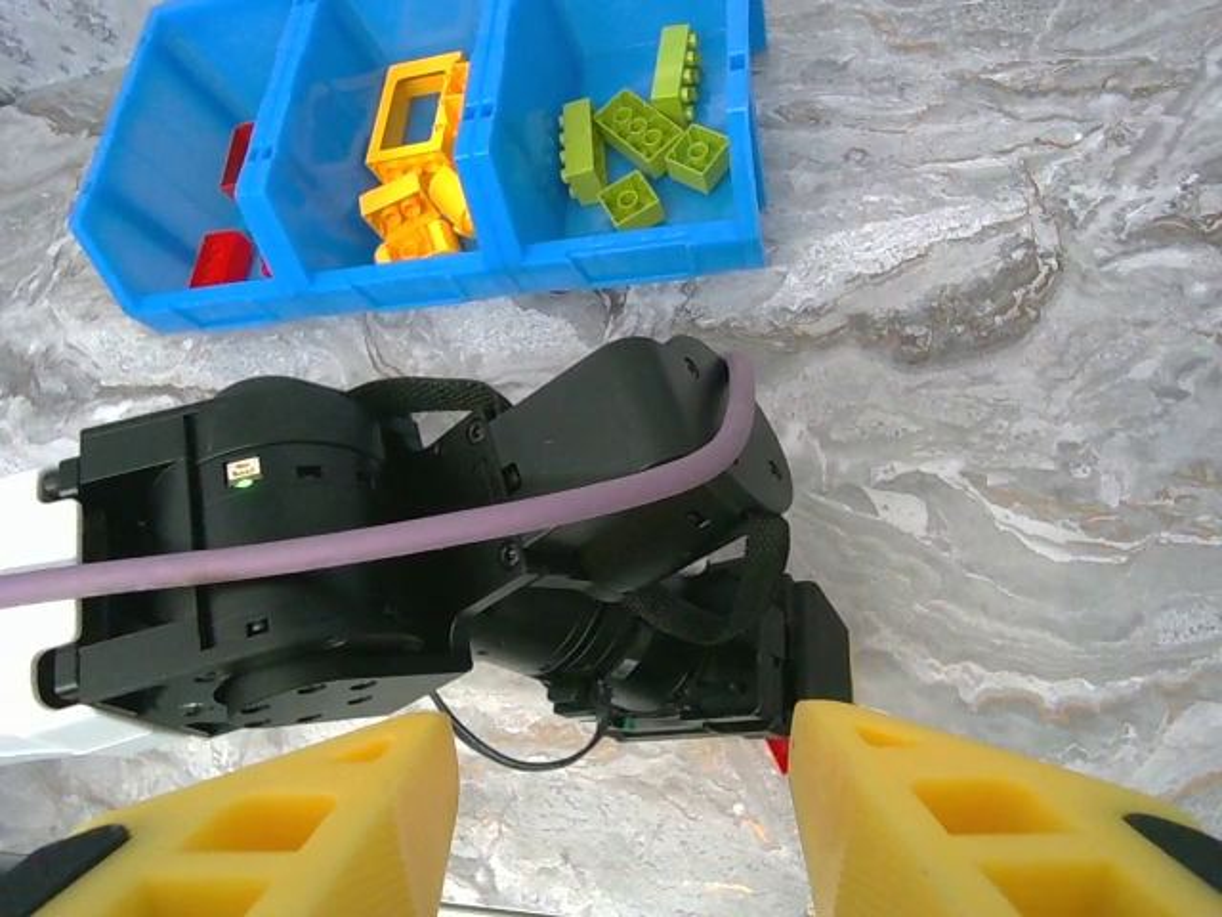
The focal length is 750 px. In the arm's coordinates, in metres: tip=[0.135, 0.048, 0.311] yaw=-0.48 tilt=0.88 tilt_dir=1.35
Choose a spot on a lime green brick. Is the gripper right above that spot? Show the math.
Lime green brick: at (631, 201)
Going straight down, the gripper lands at: (805, 760)
Offset right in the image ≈ -0.070 m
Offset up in the image ≈ 0.339 m
Image right, in the arm's axes = (cos(yaw), sin(yaw)) = (cos(-0.48), sin(-0.48)) = (0.887, -0.462)
Image up, in the arm's axes = (-sin(yaw), cos(yaw)) = (0.462, 0.887)
Move = offset right · image right + offset up · image up = -0.070 · (0.887, -0.462) + 0.339 · (0.462, 0.887) = (0.095, 0.333) m
Target = tip + move = (0.135, 0.048) + (0.095, 0.333) = (0.230, 0.381) m
Distance to move = √(0.095² + 0.333²) = 0.346 m
Lined up (within 0.02 m)? 0.346 ≥ 0.02, so no
